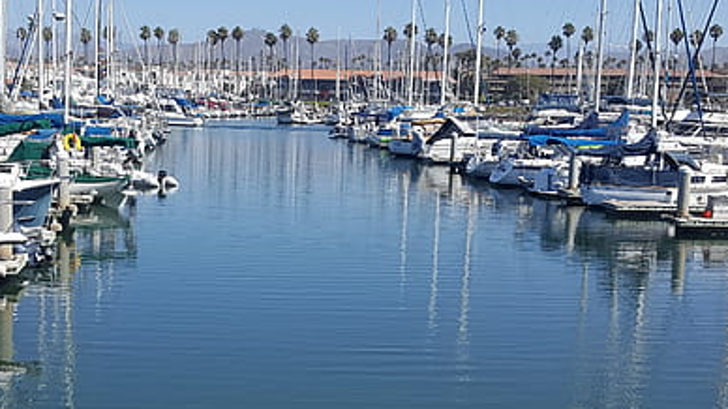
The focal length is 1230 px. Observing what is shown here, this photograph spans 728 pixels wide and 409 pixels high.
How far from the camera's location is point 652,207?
145ft

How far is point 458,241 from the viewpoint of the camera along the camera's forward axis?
37596mm

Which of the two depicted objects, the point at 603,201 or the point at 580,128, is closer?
the point at 603,201

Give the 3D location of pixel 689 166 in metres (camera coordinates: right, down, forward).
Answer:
(11.46, -1.34, 44.25)

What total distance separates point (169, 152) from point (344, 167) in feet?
46.3

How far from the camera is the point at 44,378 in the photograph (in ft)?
60.6

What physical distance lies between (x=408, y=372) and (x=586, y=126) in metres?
44.9

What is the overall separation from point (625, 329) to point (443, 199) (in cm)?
2774

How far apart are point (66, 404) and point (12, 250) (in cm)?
1070

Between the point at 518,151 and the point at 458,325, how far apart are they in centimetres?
3856

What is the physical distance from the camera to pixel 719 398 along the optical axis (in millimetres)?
18492

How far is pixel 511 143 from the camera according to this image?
213 feet

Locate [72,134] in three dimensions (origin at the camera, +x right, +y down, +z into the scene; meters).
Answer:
(-10.80, -2.61, 45.09)

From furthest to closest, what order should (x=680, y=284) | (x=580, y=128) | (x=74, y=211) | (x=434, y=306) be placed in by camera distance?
(x=580, y=128) → (x=74, y=211) → (x=680, y=284) → (x=434, y=306)

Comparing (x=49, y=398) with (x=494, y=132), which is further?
(x=494, y=132)

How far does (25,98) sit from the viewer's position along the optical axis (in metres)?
69.2

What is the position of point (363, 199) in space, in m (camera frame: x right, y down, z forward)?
(-0.05, -0.19, 51.21)

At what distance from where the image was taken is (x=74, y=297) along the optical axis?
25437mm

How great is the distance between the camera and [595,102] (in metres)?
72.1

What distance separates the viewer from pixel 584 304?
26796mm

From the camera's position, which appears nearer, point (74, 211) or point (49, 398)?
point (49, 398)

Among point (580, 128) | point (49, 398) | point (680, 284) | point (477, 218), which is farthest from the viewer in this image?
point (580, 128)

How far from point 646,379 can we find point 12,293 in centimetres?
1322
